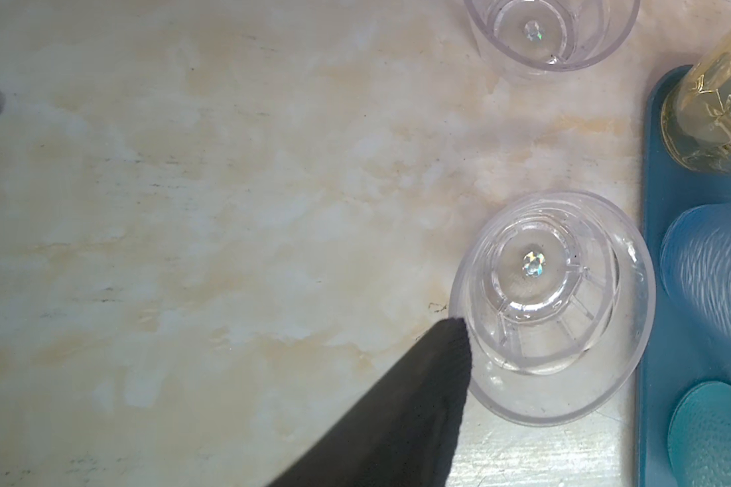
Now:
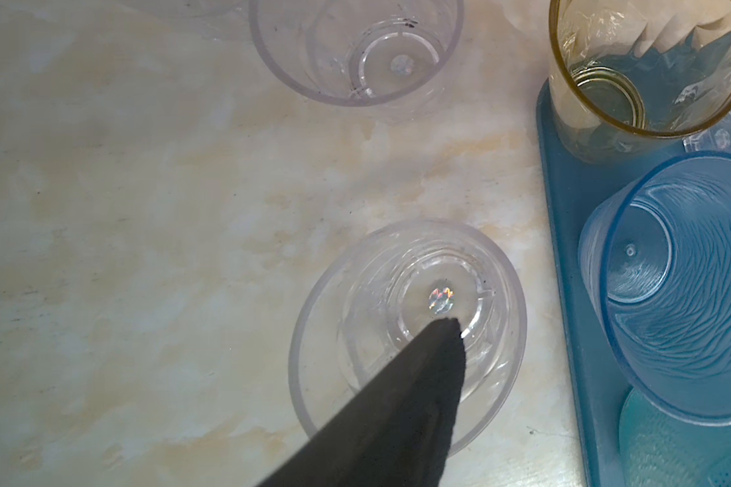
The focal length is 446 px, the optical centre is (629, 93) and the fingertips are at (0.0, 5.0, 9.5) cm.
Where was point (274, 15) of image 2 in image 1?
out of view
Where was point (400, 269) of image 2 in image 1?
[505, 225]
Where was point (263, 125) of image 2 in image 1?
[400, 55]
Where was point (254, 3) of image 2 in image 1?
out of view
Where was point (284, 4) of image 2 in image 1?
out of view
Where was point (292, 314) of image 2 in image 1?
[398, 243]
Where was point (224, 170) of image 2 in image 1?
[359, 90]
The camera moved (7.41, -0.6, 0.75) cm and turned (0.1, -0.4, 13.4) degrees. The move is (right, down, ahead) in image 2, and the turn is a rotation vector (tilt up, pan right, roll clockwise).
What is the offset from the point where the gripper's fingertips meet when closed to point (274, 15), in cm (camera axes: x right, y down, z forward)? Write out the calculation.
In image 1: out of view, so can't triangulate
Estimated depth: about 19.2 cm
Right of the camera: about -15.3 cm
Down from the camera: about -3.1 cm
From the fingertips = (right, down, depth) - fingertips = (-15.3, -3.1, 19.2) - (0.0, 5.0, 9.5) = (-15.3, -8.1, 9.7) cm
Is that point where the fingertips would close? no
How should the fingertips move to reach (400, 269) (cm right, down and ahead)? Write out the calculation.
In image 1: (505, 225)
Lens distortion: small
With the camera's turn undone = (505, 225) rotated by (-0.1, 0.4, -13.4) degrees = (542, 250)
Disparity in x = 542 - 400 = 142 px
Pixels from centre = 542 - 629 = -87 px
Depth = (focal length * move right - pixels from centre * move ahead) / disparity = (446 * 7.41 - (-87) * 0.75) / 142 = (3304.86 - (-65.25)) / 142 = 3370.11 / 142 = 23.7 cm
Right of the camera: about -12.2 cm
Down from the camera: about 8.8 cm
From the fingertips = (right, down, depth) - fingertips = (-12.2, 8.8, 23.7) - (0.0, 5.0, 9.5) = (-12.2, 3.8, 14.2) cm
Is that point where the fingertips would close? no
